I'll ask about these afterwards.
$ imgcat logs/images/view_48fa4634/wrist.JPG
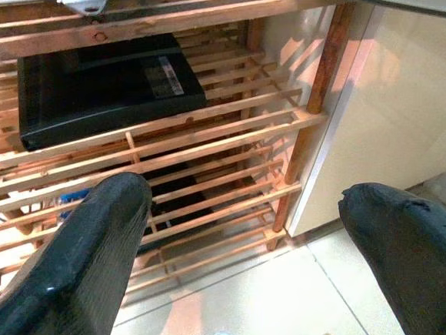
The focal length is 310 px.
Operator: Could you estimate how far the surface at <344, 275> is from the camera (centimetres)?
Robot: 80.5 cm
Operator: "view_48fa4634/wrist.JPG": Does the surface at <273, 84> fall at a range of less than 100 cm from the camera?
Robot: yes
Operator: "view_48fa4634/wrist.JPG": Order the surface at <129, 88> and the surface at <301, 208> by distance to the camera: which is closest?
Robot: the surface at <129, 88>
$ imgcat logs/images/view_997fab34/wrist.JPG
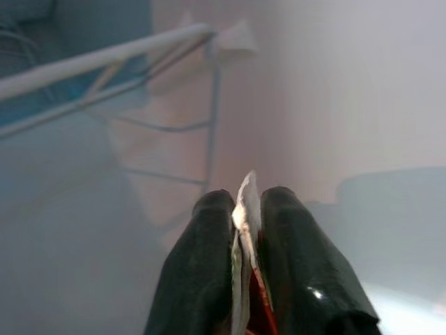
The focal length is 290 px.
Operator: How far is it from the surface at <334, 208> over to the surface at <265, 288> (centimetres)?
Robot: 10.1 cm
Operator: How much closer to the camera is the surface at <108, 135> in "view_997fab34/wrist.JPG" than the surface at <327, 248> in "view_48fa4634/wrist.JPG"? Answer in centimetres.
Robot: 62.0 cm
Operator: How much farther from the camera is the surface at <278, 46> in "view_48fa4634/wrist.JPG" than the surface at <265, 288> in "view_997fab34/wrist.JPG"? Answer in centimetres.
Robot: 47.5 cm
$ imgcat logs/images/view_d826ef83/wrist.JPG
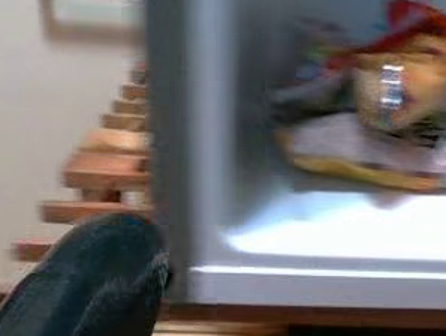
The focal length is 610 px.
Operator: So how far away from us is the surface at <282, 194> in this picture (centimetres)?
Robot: 33.9 cm
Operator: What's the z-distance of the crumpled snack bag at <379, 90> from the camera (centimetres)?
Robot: 31.4 cm
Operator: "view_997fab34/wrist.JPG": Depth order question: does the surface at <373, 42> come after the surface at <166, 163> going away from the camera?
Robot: no
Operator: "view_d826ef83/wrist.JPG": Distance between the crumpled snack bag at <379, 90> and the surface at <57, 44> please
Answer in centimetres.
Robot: 50.1 cm
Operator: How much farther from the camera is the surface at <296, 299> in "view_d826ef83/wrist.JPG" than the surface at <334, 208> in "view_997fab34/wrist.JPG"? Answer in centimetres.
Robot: 14.8 cm
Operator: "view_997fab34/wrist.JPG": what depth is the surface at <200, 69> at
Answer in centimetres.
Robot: 17.8 cm
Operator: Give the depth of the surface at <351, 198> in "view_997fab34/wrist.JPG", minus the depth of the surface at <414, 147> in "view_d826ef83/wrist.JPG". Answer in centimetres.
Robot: -19.6 cm
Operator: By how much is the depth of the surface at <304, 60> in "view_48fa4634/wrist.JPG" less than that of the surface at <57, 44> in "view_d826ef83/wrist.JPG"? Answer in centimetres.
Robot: 23.1 cm
